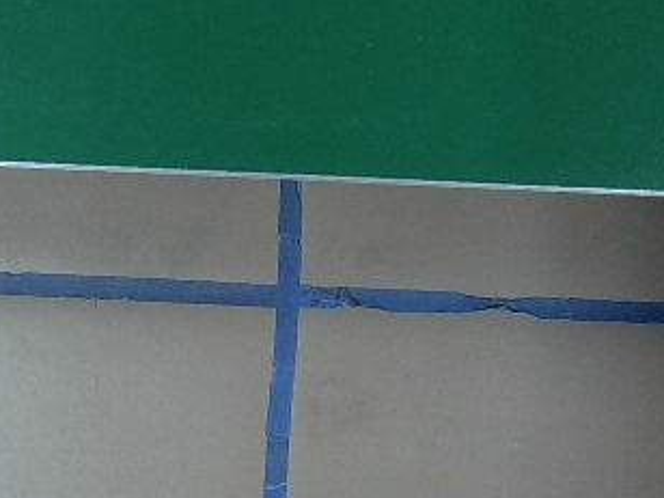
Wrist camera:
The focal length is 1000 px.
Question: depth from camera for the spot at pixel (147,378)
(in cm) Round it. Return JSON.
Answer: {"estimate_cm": 42}

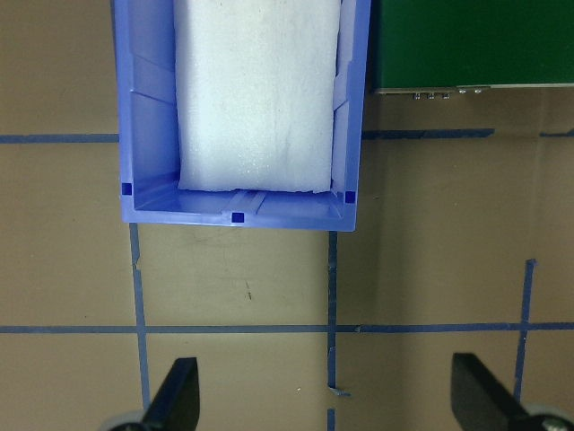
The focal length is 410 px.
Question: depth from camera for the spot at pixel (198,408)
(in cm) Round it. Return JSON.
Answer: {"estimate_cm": 15}

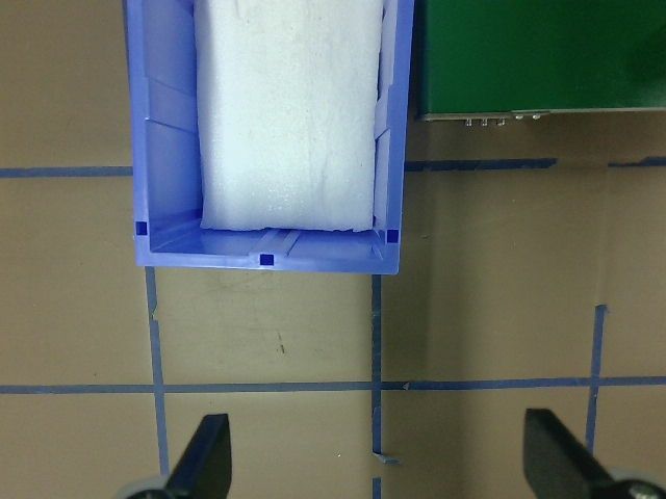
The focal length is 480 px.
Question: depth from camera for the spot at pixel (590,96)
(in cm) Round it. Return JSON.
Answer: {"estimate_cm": 41}

